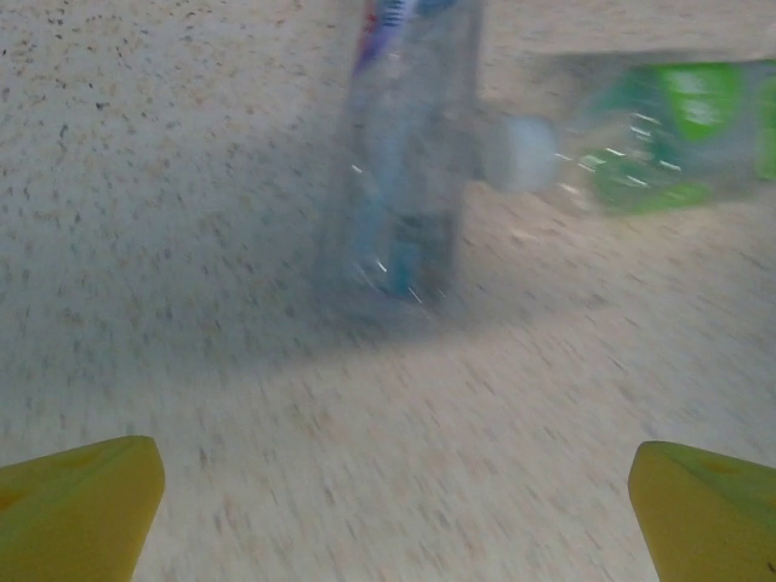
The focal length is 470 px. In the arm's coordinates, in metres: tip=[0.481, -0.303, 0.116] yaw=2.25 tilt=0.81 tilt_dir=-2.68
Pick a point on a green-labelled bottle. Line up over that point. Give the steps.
Green-labelled bottle: pixel (655, 135)
Where the gripper would land: (339, 452)
Offset right in the picture ≈ 0.114 m
Offset up in the picture ≈ 0.121 m
Picture right, in the arm's axes = (cos(yaw), sin(yaw)) = (cos(2.25), sin(2.25)) = (-0.628, 0.778)
Picture up, in the arm's axes = (-sin(yaw), cos(yaw)) = (-0.778, -0.628)
Move = offset right × picture right + offset up × picture up = 0.114 × (-0.628, 0.778) + 0.121 × (-0.778, -0.628) = (-0.166, 0.013) m
New position = tip + move = (0.481, -0.303) + (-0.166, 0.013) = (0.315, -0.290) m
Distance to move = √((-0.166)² + 0.013²) = 0.167 m
Lined up already (within 0.02 m)? 0.167 ≥ 0.02, so no
